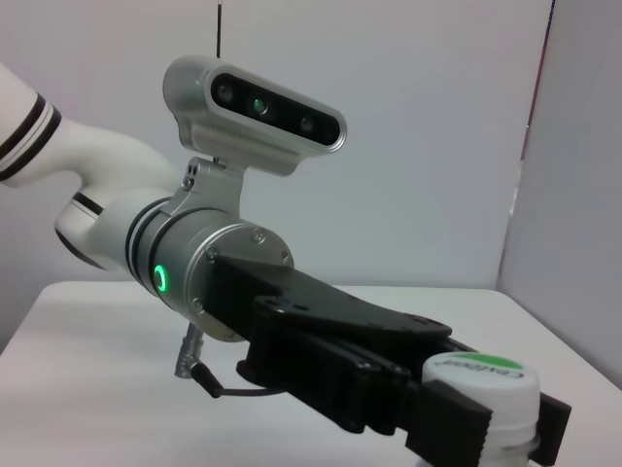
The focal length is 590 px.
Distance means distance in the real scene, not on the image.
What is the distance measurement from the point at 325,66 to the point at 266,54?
70 millimetres

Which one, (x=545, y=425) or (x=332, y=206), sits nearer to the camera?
(x=545, y=425)

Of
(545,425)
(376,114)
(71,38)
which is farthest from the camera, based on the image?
(376,114)

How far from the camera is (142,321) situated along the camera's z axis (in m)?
0.62

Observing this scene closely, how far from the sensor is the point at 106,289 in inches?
26.95

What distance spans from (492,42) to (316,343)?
2.251ft

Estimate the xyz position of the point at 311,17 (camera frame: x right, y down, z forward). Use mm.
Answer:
(-7, -250, 683)

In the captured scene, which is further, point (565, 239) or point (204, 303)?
point (565, 239)

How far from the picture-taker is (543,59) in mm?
750

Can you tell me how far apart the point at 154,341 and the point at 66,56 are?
0.32 metres

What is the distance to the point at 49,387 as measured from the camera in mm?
491

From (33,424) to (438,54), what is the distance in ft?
1.91

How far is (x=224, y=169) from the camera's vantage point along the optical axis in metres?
0.22

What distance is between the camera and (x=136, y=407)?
0.48 meters

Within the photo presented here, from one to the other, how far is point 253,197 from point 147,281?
0.53 m

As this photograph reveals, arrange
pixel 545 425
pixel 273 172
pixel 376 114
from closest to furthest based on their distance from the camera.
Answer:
1. pixel 545 425
2. pixel 273 172
3. pixel 376 114

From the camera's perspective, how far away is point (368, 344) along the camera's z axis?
0.491 ft

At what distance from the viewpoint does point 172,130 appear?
0.69 metres

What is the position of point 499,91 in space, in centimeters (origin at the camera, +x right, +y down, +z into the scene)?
(23.1, -18.1, 75.4)

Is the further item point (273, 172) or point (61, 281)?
point (61, 281)

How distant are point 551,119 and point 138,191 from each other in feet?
2.05

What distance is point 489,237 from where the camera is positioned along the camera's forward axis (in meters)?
0.81

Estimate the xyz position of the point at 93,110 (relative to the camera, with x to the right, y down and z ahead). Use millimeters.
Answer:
(-251, -139, 666)
